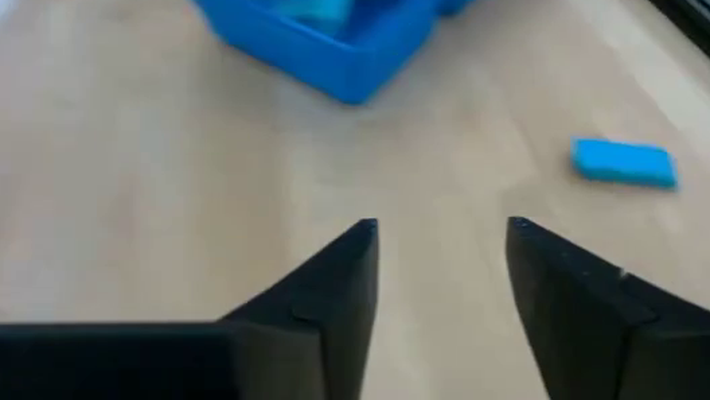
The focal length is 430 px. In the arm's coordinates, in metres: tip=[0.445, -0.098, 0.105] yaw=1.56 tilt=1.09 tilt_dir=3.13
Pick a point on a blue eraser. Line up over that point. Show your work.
Blue eraser: at (608, 162)
Where the gripper would land: (425, 358)
Gap right in the picture: about 0.102 m
Gap up in the picture: about 0.095 m
Picture right, in the arm's axes = (cos(yaw), sin(yaw)) = (cos(1.56), sin(1.56)) = (0.011, 1.000)
Picture up, in the arm's axes = (-sin(yaw), cos(yaw)) = (-1.000, 0.011)
Move = gap right * picture right + gap up * picture up = 0.102 * (0.011, 1.000) + 0.095 * (-1.000, 0.011) = (-0.094, 0.103) m
New position = tip + move = (0.445, -0.098) + (-0.094, 0.103) = (0.351, 0.005) m
Distance to move = sqrt((-0.094)^2 + 0.103^2) = 0.139 m
Lined up to begin with (within 0.02 m)? 0.139 >= 0.02, so no
